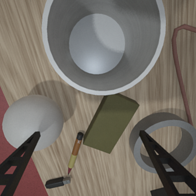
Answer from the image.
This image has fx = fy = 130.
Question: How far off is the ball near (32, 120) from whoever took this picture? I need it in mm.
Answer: 121 mm

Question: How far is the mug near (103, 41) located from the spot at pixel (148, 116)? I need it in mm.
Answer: 124 mm

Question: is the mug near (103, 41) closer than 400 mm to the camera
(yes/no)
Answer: yes

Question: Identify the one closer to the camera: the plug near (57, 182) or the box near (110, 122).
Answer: the box

